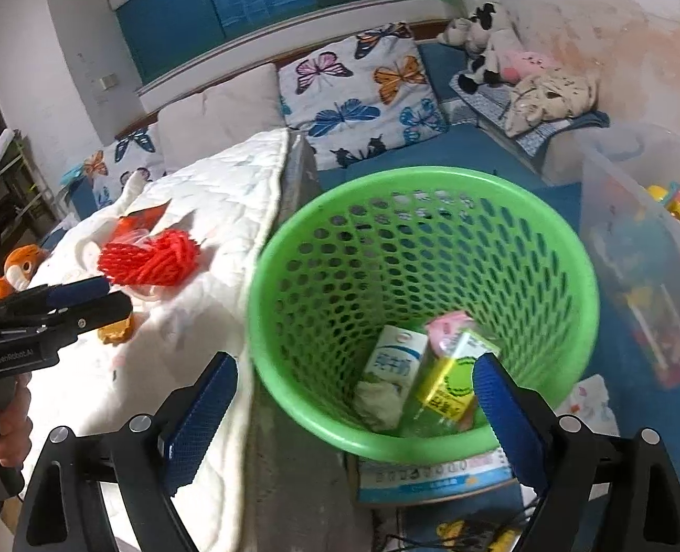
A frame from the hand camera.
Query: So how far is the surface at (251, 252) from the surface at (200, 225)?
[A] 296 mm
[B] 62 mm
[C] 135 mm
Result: [C]
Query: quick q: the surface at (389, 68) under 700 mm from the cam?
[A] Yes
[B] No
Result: [B]
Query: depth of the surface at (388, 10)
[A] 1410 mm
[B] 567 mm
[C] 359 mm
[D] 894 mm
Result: [A]
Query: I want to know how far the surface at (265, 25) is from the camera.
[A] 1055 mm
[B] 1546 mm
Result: [B]
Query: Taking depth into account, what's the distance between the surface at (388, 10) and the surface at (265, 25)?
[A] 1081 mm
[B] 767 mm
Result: [B]
